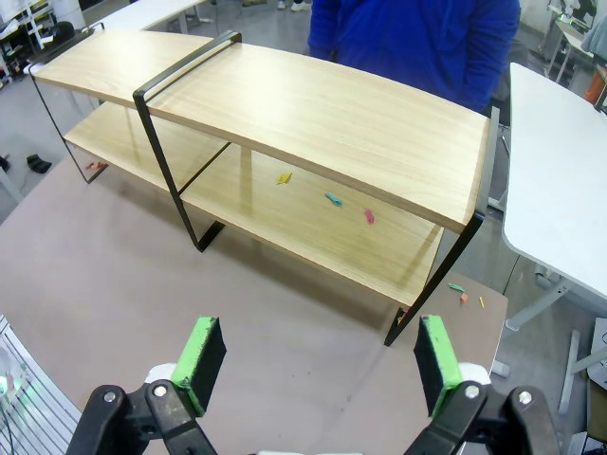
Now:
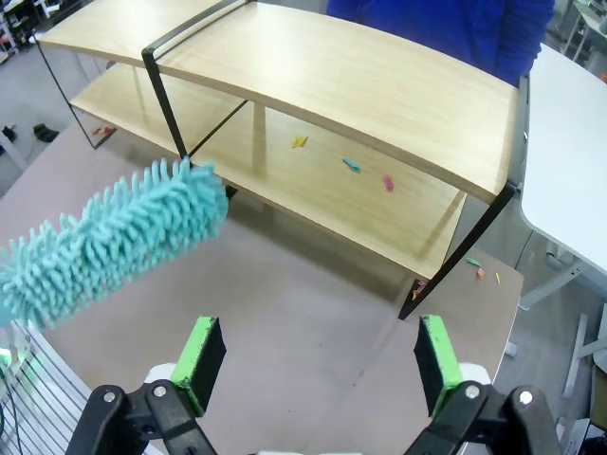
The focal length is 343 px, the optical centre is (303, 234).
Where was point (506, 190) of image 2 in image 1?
[474, 219]
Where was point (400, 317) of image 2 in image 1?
[386, 343]
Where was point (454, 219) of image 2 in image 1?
[433, 247]
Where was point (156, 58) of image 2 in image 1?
[146, 100]
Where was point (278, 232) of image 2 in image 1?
[266, 265]
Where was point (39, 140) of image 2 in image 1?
[32, 171]
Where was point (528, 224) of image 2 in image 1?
[511, 247]
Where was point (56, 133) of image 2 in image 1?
[49, 164]
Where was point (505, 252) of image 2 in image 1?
[493, 275]
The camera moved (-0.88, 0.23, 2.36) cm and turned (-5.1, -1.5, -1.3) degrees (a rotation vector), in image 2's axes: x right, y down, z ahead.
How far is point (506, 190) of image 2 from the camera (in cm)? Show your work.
In image 1: (474, 219)
Lens distortion: too large to triangulate
Depth ≈ 24.3 cm
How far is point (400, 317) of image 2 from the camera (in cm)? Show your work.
In image 1: (386, 343)
Lens distortion: too large to triangulate
Depth ≈ 53.4 cm
